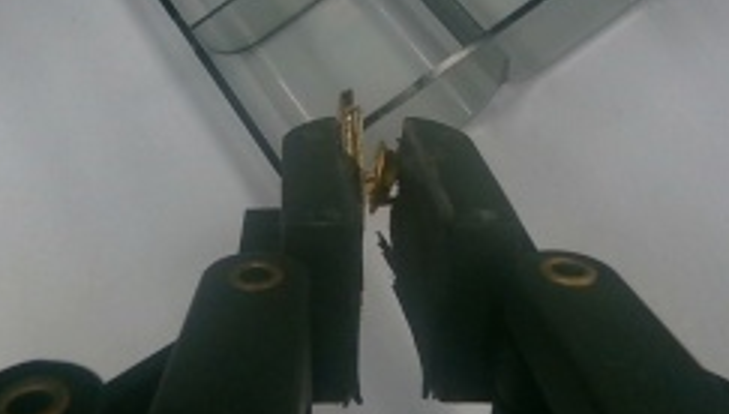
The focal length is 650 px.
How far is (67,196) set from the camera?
0.197 m

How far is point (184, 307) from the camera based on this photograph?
0.183 metres

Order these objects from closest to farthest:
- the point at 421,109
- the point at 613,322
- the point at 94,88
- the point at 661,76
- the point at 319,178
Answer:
the point at 613,322 < the point at 319,178 < the point at 421,109 < the point at 661,76 < the point at 94,88

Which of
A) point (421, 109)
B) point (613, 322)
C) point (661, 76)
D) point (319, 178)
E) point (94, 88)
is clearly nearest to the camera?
point (613, 322)

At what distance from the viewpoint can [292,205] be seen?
8.2cm

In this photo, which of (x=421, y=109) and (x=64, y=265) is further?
(x=64, y=265)

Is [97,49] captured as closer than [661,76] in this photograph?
No

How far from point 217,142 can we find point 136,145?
27mm

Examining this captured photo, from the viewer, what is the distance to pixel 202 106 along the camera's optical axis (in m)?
0.198

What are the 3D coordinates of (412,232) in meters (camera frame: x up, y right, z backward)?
(-0.003, 0.007, -0.092)

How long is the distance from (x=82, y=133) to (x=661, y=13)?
0.177m

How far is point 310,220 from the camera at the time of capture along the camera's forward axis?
80 millimetres

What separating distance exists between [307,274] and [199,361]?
0.060 feet

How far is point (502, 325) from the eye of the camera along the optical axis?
0.079m

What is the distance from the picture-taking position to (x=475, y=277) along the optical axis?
80 mm

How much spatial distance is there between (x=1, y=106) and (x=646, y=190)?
200mm

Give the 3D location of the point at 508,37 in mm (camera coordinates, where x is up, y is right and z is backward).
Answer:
(38, 32, -148)

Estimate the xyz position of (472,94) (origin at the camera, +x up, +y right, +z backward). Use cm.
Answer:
(2.8, 2.7, -16.5)

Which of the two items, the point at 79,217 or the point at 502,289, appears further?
the point at 79,217

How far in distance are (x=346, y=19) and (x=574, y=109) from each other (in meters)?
0.071

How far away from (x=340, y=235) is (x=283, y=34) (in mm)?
133

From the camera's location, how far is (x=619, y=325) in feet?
0.218

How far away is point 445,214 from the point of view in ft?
0.266
